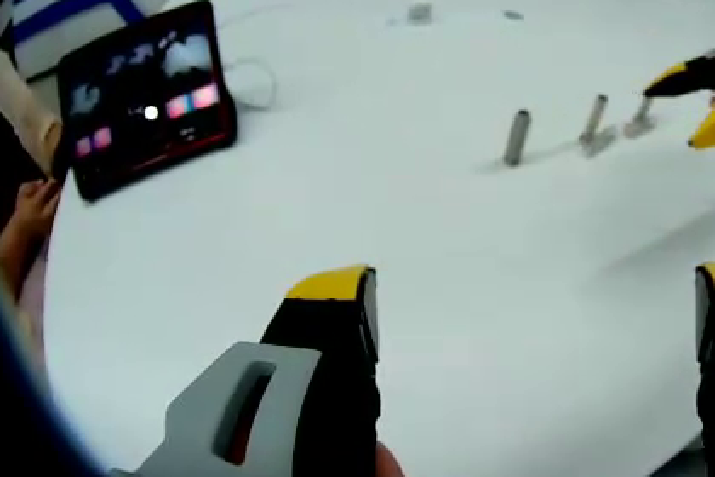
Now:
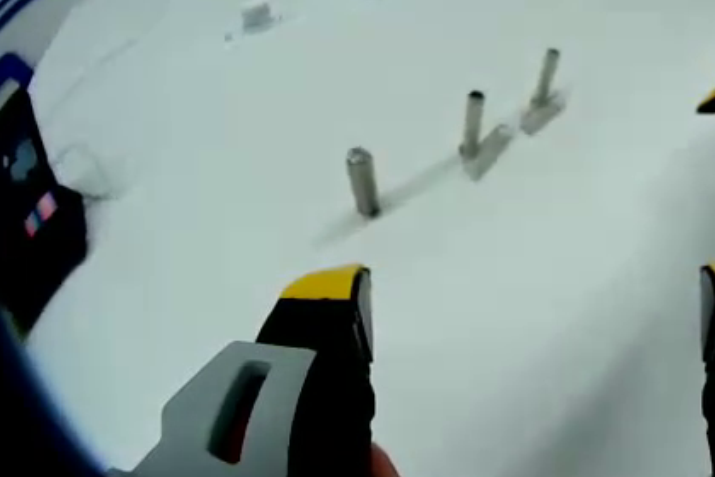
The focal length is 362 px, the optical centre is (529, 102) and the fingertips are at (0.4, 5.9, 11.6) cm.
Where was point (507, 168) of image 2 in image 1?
[613, 157]
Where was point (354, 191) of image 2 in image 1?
[509, 143]
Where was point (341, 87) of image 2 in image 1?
[493, 79]
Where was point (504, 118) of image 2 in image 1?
[614, 122]
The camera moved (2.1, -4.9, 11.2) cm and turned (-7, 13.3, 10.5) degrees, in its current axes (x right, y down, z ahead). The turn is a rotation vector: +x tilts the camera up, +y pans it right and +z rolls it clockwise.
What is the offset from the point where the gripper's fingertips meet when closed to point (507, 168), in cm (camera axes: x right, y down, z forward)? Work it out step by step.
In image 1: (613, 157)
Lens distortion: small
With the camera's turn undone = (613, 157) rotated by (7, -13.3, -10.5) degrees = (532, 103)
Parallax in y = 103 - 168 = -65 px
Pixels from centre = 103 - 102 = 1 px
Depth = (focal length * move down - pixels from centre * move ahead) / parallax = (362 * (-4.9) - 1 * 11.2) / (-65) = (-1773.8 - 11.2) / (-65) = -1785 / (-65) = 27.5 cm
Right of the camera = (x - centre x) * depth / focal length = (507 - 529) * 27.5 / 362 = -1.7 cm
Down from the camera = (y - centre y) * depth / focal length = (168 - 102) * 27.5 / 362 = 5.0 cm
From the fingertips = (right, down, depth) - fingertips = (-1.7, 5.0, 27.5) - (0.4, 5.9, 11.6) = (-2.1, -0.9, 15.9) cm
Between the fingers? no
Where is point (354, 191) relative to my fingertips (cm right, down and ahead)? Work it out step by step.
In image 1: (509, 143)
Lens distortion: too large to triangulate
Estimated depth ≈ 19.9 cm
Right of the camera ≈ -10.7 cm
Down from the camera ≈ 5.5 cm
From the fingertips = (right, down, depth) - fingertips = (-10.7, 5.5, 19.9) - (0.4, 5.9, 11.6) = (-11.1, -0.4, 8.3) cm
Between the fingers? no
